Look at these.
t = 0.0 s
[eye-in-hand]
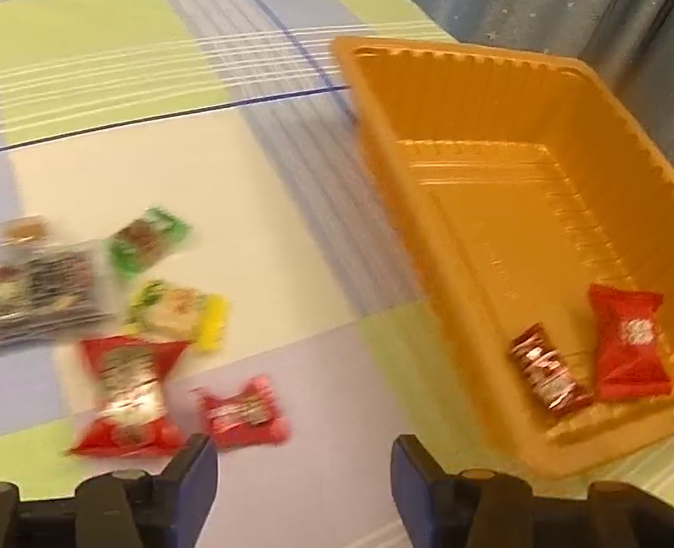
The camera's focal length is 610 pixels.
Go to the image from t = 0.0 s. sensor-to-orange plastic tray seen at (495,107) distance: 41.3 cm
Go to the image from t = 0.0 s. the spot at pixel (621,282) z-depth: 37.8 cm
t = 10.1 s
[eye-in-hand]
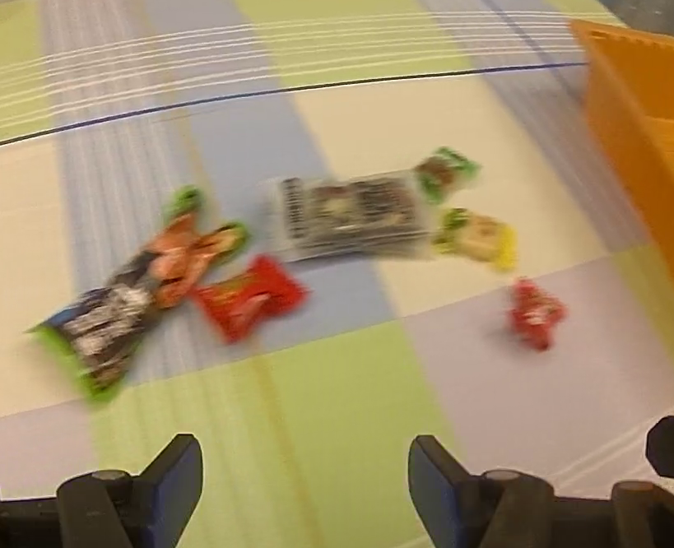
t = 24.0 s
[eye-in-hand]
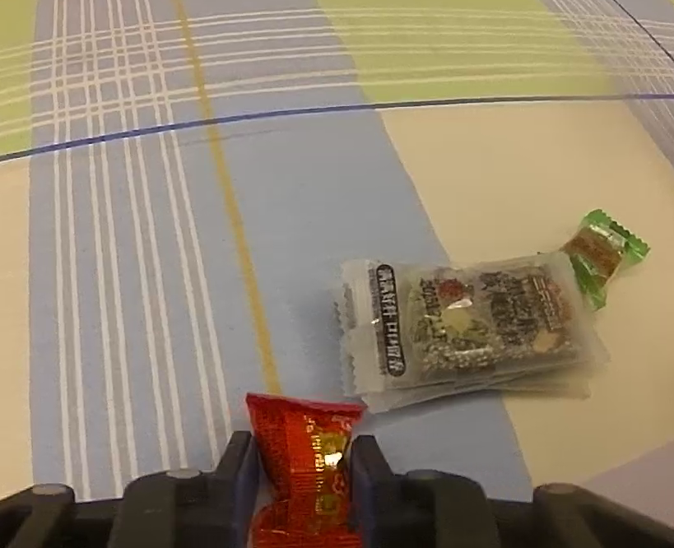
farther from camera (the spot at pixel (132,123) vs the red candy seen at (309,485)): the spot at pixel (132,123)
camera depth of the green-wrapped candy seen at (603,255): 21.6 cm
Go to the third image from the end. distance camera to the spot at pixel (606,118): 39.9 cm
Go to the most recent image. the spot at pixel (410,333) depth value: 17.9 cm
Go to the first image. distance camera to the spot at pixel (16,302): 24.3 cm
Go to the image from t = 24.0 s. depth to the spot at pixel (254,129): 24.6 cm
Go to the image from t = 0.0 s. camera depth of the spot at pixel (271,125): 38.4 cm
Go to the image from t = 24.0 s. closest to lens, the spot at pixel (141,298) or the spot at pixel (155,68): the spot at pixel (141,298)
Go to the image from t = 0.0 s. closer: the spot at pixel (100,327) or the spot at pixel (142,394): the spot at pixel (142,394)
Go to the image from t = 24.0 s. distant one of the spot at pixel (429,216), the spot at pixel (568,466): the spot at pixel (429,216)
